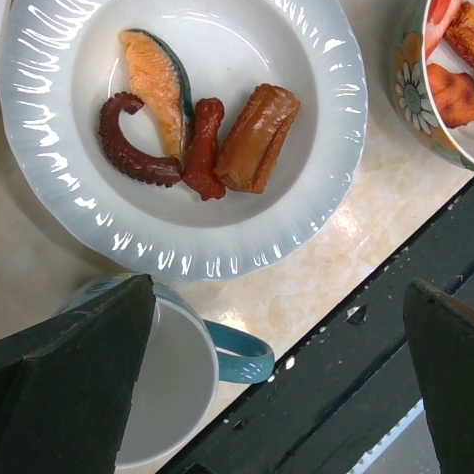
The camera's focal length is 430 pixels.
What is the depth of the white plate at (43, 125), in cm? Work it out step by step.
Physical span ≈ 20.6 cm
Edge pixels: (7, 137), (365, 137)
Apparent span = 365 - 7 = 358 px
Depth = focal length · physical span / apparent span = 430 · 20.6 / 358 = 24.7 cm
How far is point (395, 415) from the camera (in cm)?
36.2
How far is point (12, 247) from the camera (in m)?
0.258
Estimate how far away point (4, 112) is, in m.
0.217
